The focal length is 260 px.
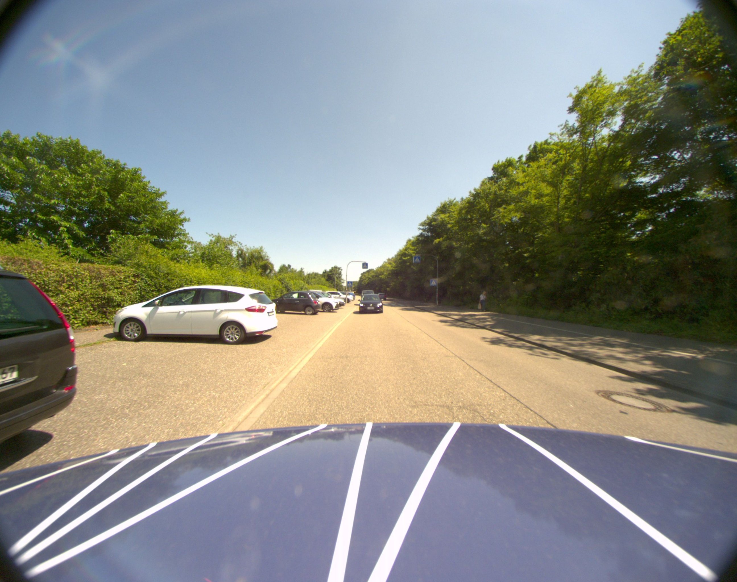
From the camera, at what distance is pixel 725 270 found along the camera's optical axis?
8224 millimetres

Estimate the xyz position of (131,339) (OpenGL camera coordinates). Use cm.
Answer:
(-633, -120, -688)

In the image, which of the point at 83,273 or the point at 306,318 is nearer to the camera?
the point at 83,273

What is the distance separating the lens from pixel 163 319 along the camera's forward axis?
6925 millimetres

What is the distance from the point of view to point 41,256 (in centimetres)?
990

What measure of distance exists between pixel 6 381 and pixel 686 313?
15.3 metres

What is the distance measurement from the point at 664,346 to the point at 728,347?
1226 mm

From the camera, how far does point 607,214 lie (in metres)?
13.9

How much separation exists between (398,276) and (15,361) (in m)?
64.5

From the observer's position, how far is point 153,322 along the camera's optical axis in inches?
272

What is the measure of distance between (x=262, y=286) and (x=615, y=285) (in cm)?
2134

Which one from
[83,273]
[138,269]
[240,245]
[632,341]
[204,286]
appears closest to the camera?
[83,273]

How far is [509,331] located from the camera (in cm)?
1101

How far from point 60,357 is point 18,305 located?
57 cm

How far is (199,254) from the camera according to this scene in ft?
82.2

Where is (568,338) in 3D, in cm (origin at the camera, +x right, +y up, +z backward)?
(710, -160, -927)

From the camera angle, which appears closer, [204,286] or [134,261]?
[134,261]

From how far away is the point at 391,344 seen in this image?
8.23 meters

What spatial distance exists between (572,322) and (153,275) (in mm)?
18429

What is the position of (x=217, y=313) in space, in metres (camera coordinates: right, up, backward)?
(-4.15, -0.53, -7.03)

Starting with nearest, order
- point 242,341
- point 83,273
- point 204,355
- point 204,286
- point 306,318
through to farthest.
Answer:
point 204,355 < point 242,341 < point 83,273 < point 204,286 < point 306,318

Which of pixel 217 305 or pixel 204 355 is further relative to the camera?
pixel 217 305

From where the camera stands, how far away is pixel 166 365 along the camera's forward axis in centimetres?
562
